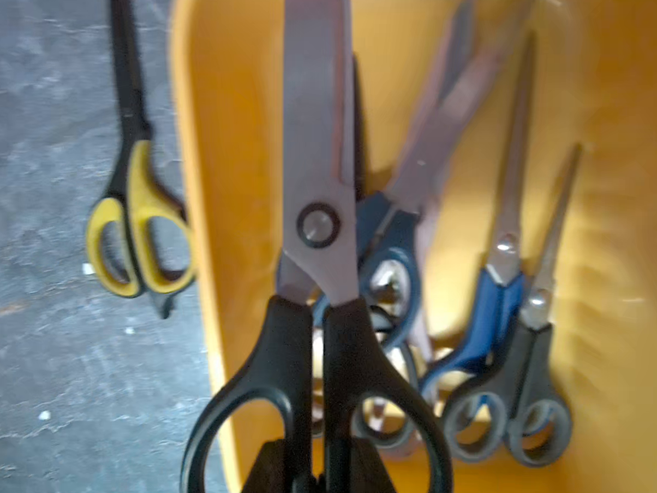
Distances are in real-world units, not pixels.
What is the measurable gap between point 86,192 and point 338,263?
19.5 cm

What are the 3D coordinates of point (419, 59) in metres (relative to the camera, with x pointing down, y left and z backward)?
(-0.080, -0.041, -0.172)

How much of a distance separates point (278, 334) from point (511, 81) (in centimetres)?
15.2

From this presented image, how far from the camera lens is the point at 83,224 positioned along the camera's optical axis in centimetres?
21.7

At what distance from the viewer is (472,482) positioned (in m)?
0.183

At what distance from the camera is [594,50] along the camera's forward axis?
0.156 m

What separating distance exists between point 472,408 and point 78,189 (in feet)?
0.793

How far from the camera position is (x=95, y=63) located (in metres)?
0.198

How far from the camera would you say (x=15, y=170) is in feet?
0.714

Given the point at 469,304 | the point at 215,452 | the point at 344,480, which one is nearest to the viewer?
the point at 344,480

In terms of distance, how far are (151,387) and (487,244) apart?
216 millimetres

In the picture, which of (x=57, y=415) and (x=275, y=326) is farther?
(x=57, y=415)

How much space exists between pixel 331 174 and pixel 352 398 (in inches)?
1.94

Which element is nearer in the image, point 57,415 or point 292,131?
point 292,131

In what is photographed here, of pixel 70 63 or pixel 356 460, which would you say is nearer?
pixel 356 460

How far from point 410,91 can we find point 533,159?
2.48 inches

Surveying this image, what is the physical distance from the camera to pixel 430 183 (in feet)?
0.554

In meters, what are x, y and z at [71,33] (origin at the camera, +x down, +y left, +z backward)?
(-0.108, 0.140, -0.197)

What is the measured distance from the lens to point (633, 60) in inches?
5.40

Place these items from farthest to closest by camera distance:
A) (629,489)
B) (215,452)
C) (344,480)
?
(215,452)
(629,489)
(344,480)

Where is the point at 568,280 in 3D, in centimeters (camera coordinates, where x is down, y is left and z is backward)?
(1.5, -11.1, -17.4)

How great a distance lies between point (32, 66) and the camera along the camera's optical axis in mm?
204

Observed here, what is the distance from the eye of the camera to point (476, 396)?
16.8cm
